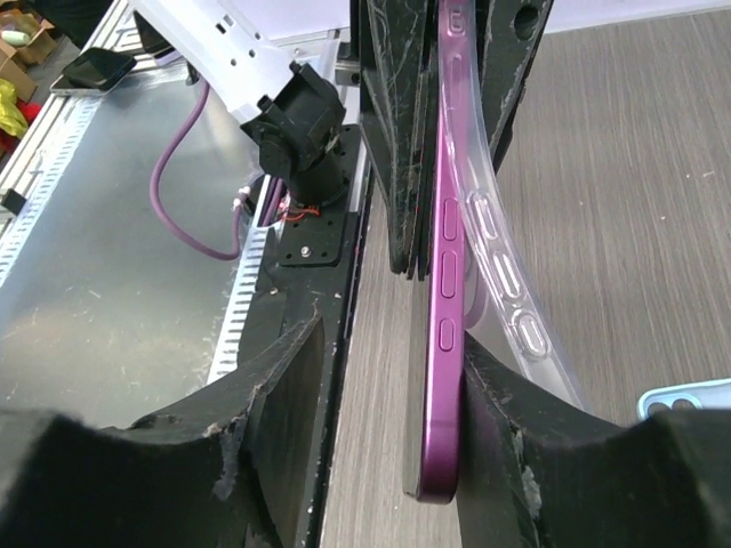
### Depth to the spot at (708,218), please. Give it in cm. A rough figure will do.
43 cm

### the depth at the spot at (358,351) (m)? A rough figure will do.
0.46 m

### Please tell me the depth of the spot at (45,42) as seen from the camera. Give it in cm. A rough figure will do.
270 cm

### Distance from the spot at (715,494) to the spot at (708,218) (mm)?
493 mm

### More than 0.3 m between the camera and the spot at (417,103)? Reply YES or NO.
NO

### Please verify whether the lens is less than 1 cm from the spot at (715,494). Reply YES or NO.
NO

